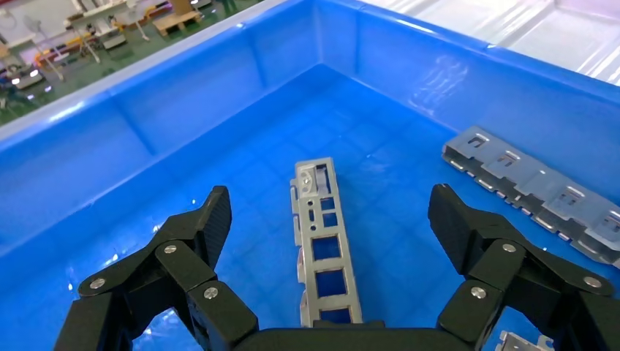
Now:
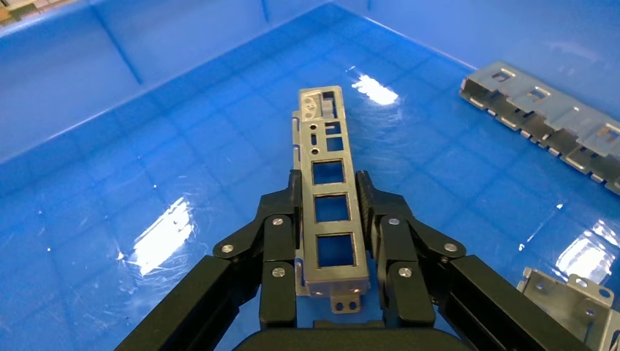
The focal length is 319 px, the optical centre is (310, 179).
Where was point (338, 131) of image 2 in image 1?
[332, 206]
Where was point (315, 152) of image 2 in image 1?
[313, 228]
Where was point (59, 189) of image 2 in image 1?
[83, 260]
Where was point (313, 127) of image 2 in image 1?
[310, 203]
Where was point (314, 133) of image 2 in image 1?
[311, 209]
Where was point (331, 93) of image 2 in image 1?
[324, 165]
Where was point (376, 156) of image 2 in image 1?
[369, 221]
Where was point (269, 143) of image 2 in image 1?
[272, 210]
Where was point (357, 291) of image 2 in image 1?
out of view
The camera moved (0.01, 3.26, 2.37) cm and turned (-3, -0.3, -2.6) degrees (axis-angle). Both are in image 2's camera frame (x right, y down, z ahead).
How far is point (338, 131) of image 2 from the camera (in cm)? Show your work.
Match in image 1: (332, 206)
Lens distortion: small
Corrected for the turn = (332, 206) rotated by (3, 0.3, 2.6) degrees = (333, 190)
Shift in y = 190 - 131 = 59 px
Pixels from centre = 190 - 179 = 11 px
Depth = (focal length · move down - pixels from centre · move ahead) / shift = (319 · 3.26 - 11 · 2.37) / 59 = (1039.94 - 26.07) / 59 = 1013.87 / 59 = 17.2 cm
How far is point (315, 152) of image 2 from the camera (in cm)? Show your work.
Match in image 1: (313, 228)
Lens distortion: small
Corrected for the turn = (313, 228) rotated by (3, 0.3, 2.6) degrees = (313, 211)
Shift in y = 211 - 152 = 59 px
Pixels from centre = 211 - 179 = 32 px
Depth = (focal length · move down - pixels from centre · move ahead) / shift = (319 · 3.26 - 32 · 2.37) / 59 = (1039.94 - 75.84) / 59 = 964.1 / 59 = 16.3 cm
